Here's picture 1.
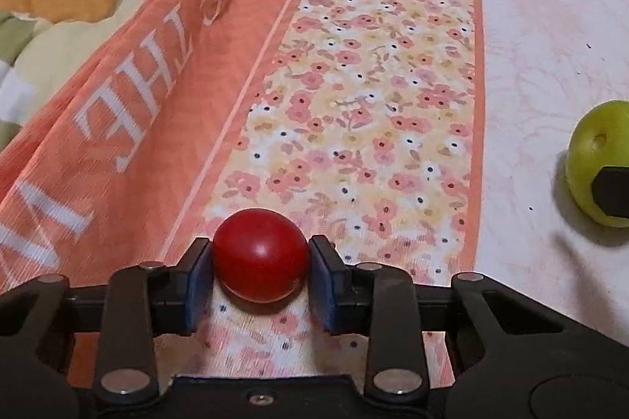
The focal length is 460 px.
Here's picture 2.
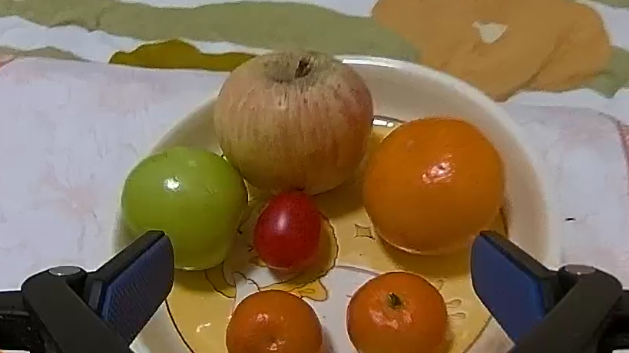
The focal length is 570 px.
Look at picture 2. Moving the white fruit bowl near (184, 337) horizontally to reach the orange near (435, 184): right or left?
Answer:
right
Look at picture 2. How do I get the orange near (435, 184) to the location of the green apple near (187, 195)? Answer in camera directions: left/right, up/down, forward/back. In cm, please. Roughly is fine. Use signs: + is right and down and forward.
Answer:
-10, 1, 1
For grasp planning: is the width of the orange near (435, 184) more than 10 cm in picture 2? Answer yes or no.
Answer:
No.
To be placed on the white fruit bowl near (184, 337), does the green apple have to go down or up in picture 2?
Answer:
down
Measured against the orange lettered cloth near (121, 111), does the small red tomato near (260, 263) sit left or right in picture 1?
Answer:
right
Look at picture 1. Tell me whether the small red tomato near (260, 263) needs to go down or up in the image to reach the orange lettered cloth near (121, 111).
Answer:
up
